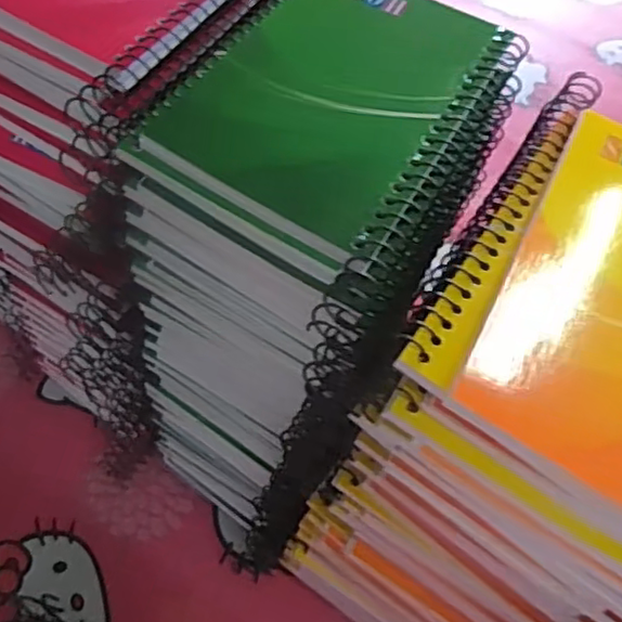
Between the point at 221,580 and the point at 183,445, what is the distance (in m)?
0.08

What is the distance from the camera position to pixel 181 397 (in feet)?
1.12

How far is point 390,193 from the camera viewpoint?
0.20 metres

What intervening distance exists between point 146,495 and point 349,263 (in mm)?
287

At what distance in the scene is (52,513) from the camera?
407 millimetres

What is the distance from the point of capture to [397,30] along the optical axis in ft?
0.82

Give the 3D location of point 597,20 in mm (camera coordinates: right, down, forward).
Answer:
(326, -345, 806)

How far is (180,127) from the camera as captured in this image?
198 mm

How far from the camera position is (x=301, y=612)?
41.6 centimetres

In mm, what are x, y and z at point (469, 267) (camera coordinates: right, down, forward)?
(45, -14, 206)

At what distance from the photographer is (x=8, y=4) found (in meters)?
0.21

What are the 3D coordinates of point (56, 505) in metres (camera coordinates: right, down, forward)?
(-0.159, 0.117, 0.409)

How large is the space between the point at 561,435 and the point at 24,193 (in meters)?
0.22

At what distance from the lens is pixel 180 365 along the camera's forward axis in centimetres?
30.5

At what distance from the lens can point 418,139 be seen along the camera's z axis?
22.0cm
